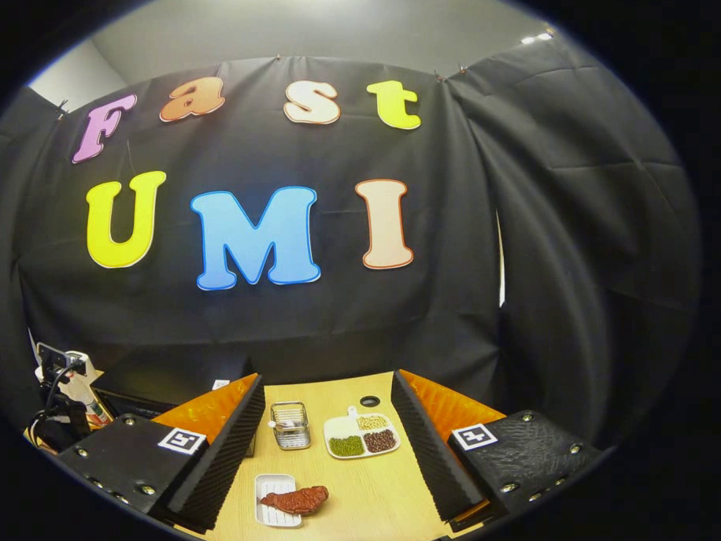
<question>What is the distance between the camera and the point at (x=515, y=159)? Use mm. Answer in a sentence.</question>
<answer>The distance between the lens and the point at (x=515, y=159) is 620mm.</answer>
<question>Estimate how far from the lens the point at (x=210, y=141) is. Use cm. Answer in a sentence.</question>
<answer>The camera sees the point at (x=210, y=141) at a depth of 55.2cm.</answer>
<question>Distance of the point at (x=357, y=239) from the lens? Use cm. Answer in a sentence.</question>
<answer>The range from the camera to the point at (x=357, y=239) is 70.1cm.</answer>
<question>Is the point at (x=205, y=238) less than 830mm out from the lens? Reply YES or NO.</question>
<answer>YES</answer>
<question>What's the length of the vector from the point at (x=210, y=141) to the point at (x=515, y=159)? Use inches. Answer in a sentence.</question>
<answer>A straight line from the point at (x=210, y=141) to the point at (x=515, y=159) would be 37.1in long.</answer>
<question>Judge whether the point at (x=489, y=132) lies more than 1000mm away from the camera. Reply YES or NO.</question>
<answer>NO</answer>
